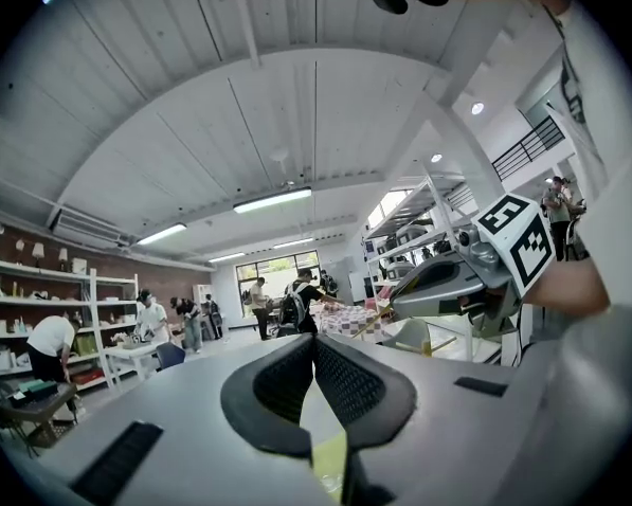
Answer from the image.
Operator: What depth would a depth sensor at the camera report for the surface at (341, 183), in meters? Answer in JSON.
Robot: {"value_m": 2.50}
Operator: Judging from the image, how far is the surface at (436, 219) from the surface at (344, 197), in meters? Answer in JSON.
Robot: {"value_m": 5.99}
Operator: Find the depth of the surface at (423, 299). Measure in meters. Answer in JSON.
Robot: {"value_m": 0.15}
Operator: Quick one: depth of the surface at (436, 211), in meters? Answer in JSON.
Robot: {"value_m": 6.32}
